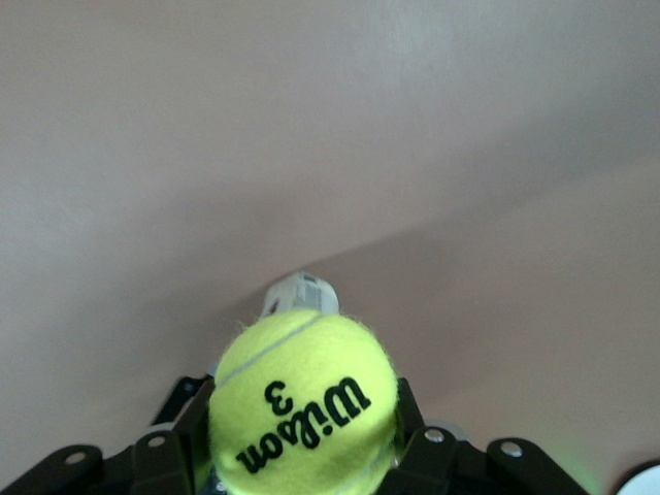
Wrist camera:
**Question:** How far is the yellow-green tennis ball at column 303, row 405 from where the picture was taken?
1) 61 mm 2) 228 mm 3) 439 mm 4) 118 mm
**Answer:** 4)

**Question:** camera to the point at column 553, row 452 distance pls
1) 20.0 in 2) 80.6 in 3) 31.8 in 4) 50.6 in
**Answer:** 1)

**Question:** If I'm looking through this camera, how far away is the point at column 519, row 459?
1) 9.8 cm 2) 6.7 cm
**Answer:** 1)

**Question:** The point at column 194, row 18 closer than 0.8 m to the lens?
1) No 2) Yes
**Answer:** 2)

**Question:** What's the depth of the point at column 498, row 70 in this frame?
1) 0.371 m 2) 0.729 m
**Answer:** 1)

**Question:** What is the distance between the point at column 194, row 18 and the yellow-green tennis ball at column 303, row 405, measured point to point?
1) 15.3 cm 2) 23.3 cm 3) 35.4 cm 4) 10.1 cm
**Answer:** 3)

